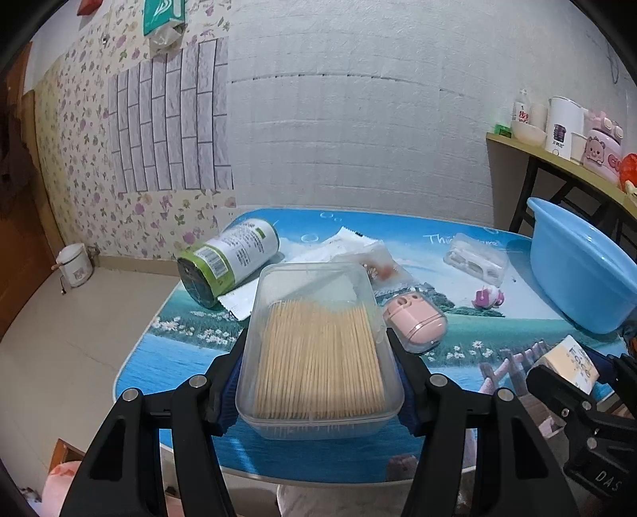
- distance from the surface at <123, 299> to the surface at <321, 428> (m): 1.34
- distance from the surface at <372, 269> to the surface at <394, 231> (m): 0.13
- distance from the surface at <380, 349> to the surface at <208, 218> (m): 0.98
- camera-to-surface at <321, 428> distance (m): 0.07
